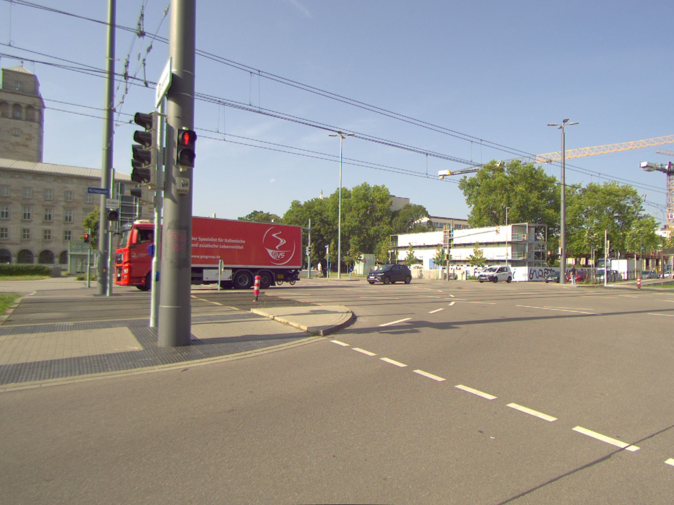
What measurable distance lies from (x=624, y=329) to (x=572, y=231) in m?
79.6

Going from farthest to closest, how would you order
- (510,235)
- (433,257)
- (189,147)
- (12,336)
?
1. (433,257)
2. (510,235)
3. (12,336)
4. (189,147)

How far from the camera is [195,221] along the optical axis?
70.4 ft

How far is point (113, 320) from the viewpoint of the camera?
8.23m

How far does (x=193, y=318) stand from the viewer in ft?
28.4

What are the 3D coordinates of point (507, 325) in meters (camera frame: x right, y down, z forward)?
(3.66, 1.51, 8.81)

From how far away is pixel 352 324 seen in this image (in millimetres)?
8560

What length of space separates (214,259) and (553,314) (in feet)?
54.6

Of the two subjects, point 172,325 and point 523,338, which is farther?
point 523,338

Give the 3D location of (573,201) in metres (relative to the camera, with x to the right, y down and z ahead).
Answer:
(44.87, -9.35, 77.75)

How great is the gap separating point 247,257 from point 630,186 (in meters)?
82.1

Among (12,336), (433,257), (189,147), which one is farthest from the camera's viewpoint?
(433,257)

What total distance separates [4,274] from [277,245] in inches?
961

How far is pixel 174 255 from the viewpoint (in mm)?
6455

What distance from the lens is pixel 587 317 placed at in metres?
10.4

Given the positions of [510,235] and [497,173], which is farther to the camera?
[497,173]

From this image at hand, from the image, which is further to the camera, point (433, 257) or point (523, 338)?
point (433, 257)

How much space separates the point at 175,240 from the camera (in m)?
6.49

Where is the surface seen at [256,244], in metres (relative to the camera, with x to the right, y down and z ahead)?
(-4.59, -0.44, 23.70)

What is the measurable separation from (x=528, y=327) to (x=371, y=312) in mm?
3653

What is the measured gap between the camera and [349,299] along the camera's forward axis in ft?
46.2

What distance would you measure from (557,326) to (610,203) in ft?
269

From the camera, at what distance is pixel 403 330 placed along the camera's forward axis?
8.00m
